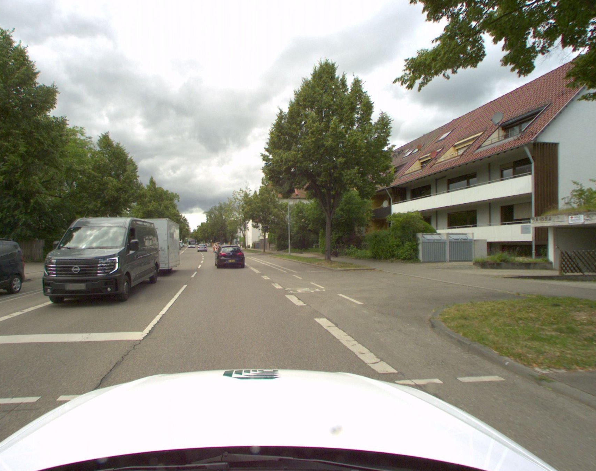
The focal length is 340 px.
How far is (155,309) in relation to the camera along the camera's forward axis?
759 cm

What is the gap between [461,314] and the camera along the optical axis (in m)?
6.58

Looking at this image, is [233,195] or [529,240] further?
[233,195]

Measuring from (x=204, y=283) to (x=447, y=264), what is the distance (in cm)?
1324

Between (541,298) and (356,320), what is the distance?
4585 mm

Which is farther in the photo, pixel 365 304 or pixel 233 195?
pixel 233 195

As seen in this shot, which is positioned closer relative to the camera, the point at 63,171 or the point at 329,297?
the point at 329,297

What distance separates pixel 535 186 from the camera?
70.3 feet

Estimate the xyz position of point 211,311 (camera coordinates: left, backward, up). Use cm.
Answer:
(201, -745, -171)

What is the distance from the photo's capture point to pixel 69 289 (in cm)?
803

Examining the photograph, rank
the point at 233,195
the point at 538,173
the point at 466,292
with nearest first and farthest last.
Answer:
the point at 466,292
the point at 538,173
the point at 233,195

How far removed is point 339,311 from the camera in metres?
7.51

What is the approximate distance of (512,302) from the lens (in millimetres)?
7961

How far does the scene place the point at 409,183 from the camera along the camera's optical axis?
33.9 meters

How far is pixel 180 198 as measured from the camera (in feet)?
249

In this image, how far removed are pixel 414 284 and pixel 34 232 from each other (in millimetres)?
28836

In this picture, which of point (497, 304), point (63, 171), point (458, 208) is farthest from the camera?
point (458, 208)

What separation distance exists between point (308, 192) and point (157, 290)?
16.5 m

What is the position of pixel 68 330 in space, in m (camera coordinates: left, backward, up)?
(4.24, -5.59, -1.73)

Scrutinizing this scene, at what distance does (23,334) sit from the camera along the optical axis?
209 inches

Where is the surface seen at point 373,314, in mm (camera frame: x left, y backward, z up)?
(-1492, -7260, -1628)

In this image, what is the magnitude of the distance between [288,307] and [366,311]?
1.72 metres

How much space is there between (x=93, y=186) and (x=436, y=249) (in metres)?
27.2
